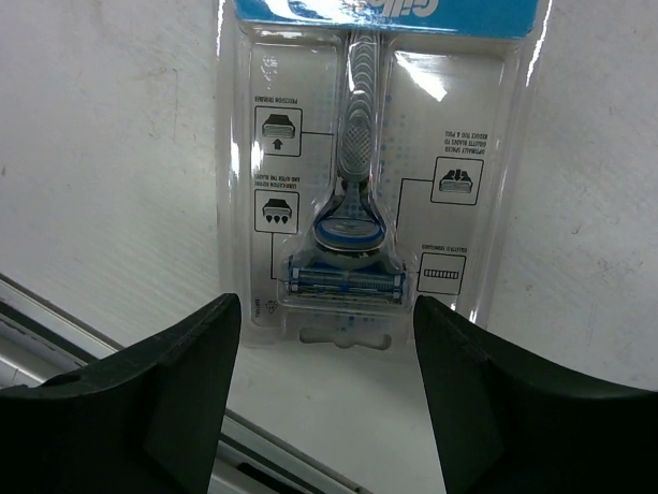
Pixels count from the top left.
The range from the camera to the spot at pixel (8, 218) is 0.16 metres.
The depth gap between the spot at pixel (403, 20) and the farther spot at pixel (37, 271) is 0.06 metres.
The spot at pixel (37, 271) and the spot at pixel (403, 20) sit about 0.17 metres from each other.
